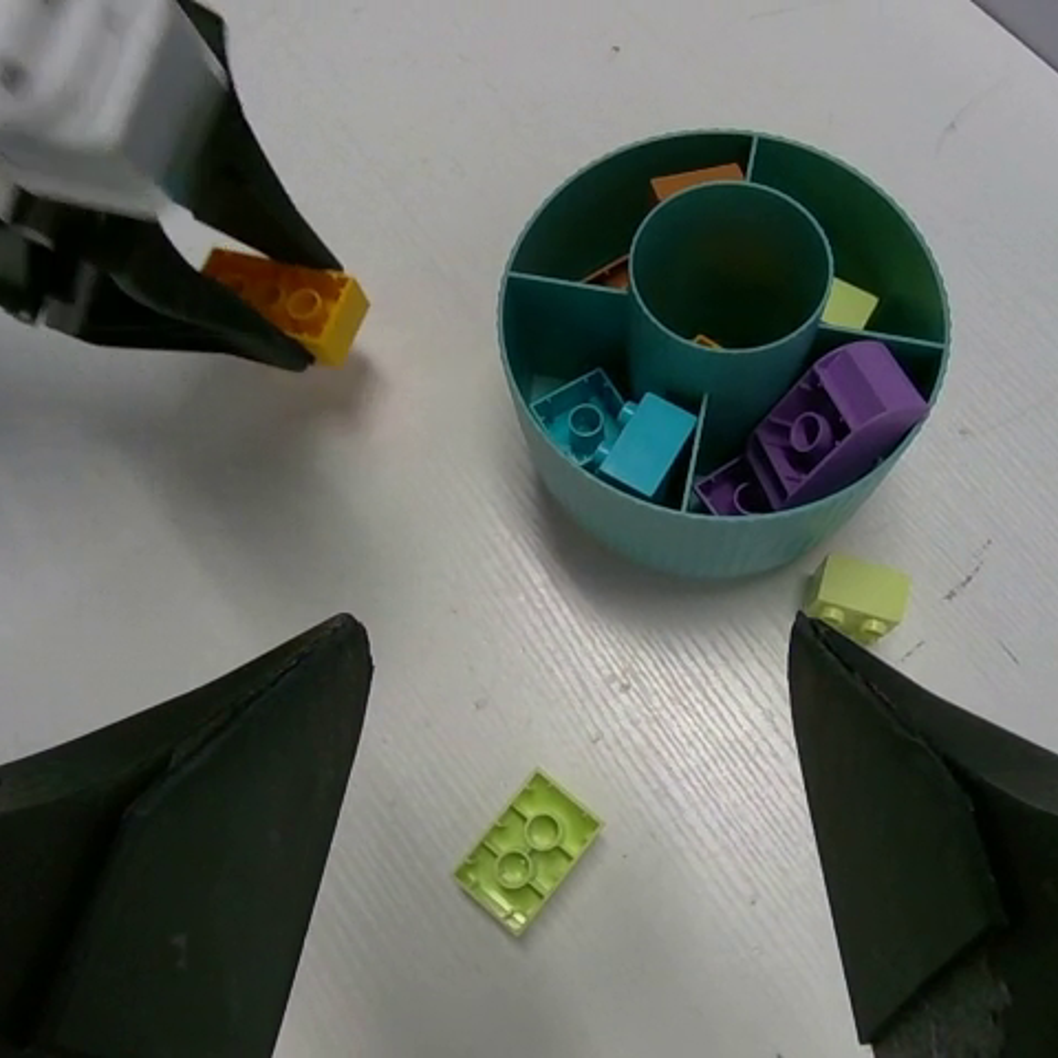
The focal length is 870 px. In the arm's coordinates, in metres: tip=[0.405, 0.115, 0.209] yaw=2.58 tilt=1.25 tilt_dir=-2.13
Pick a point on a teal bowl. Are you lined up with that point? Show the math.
Teal bowl: pixel (571, 320)
Where the gripper would land, going straight down: (593, 765)
Gap right in the image ≈ -0.010 m
Gap up in the image ≈ 0.145 m
Image right, in the arm's axes = (cos(yaw), sin(yaw)) = (cos(2.58), sin(2.58)) = (-0.846, 0.533)
Image up, in the arm's axes = (-sin(yaw), cos(yaw)) = (-0.533, -0.846)
Move = gap right × image right + gap up × image up = -0.010 × (-0.846, 0.533) + 0.145 × (-0.533, -0.846) = (-0.069, -0.128) m
Goal = tip + move = (0.405, 0.115) + (-0.069, -0.128) = (0.336, -0.013) m
Length of the move = √((-0.069)² + (-0.128)²) = 0.145 m
Lined up (within 0.02 m)? 0.145 ≥ 0.02, so no
